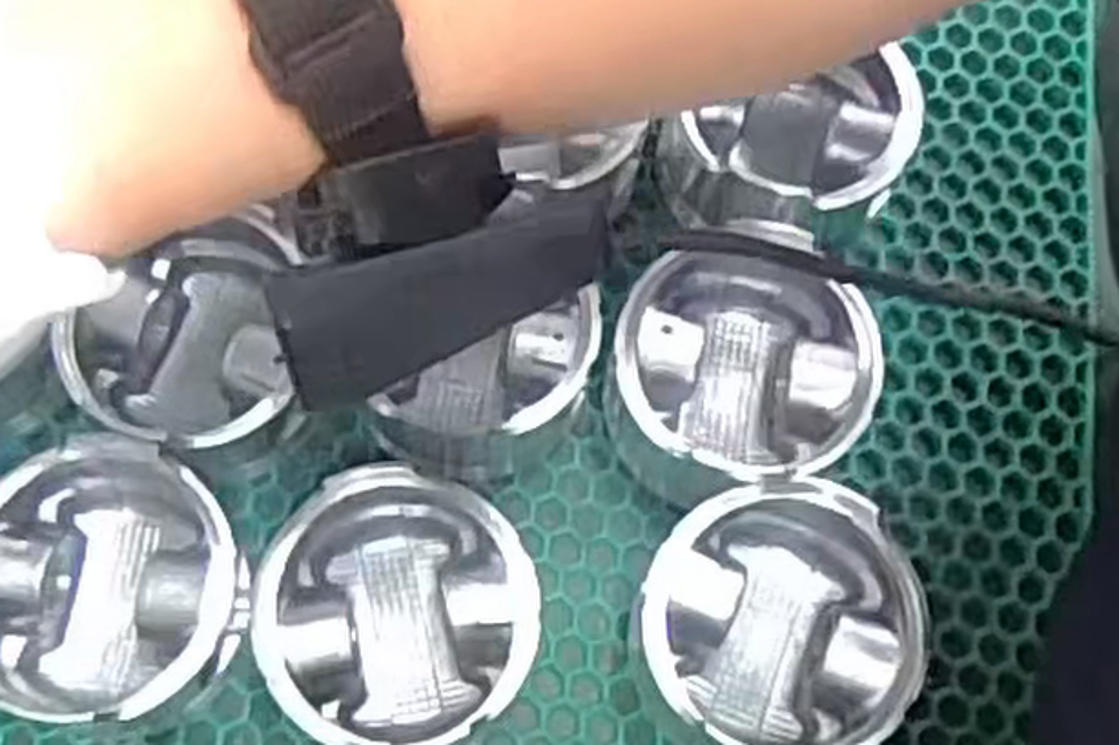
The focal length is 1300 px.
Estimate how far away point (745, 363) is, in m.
0.38
